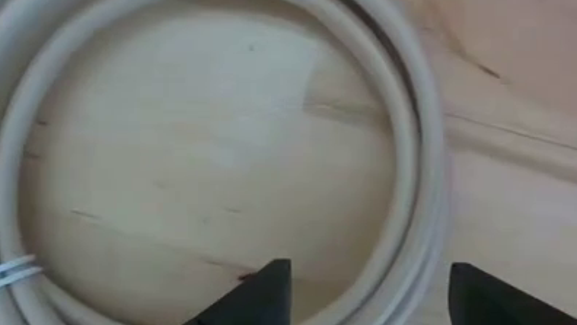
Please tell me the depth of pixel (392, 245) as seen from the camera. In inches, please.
5.2 in or so.
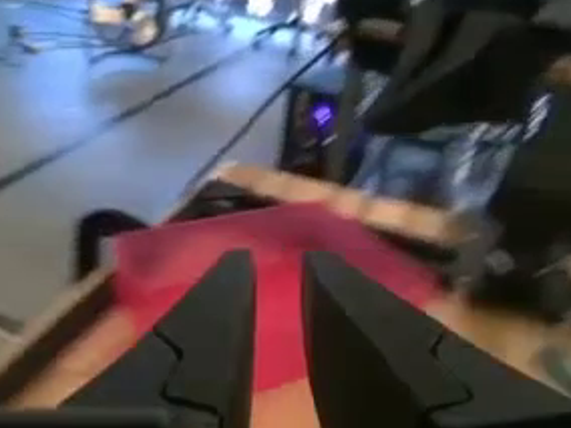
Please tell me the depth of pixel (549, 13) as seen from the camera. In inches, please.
12.6 in or so.
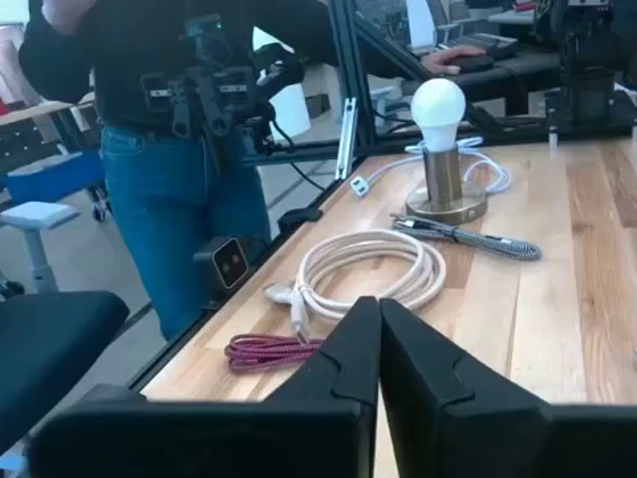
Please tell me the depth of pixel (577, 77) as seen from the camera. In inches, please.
23.2 in or so.
